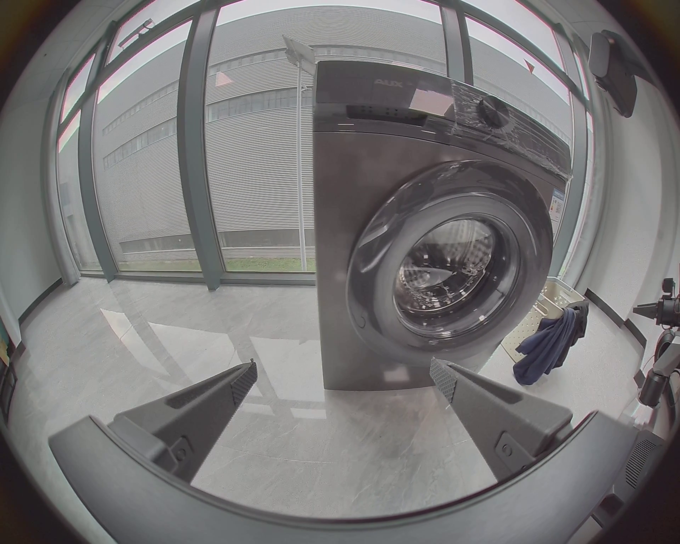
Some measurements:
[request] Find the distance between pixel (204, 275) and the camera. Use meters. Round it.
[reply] 1.04 metres.
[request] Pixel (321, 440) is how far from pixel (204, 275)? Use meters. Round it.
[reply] 1.14 metres.
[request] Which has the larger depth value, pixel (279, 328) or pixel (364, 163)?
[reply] Pixel (279, 328).
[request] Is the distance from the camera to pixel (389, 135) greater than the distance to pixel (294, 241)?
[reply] No.
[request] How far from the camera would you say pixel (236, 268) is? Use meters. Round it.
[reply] 1.20 metres.
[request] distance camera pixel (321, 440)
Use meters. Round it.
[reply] 0.43 metres.
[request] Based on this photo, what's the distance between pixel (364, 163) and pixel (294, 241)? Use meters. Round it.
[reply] 0.91 metres.
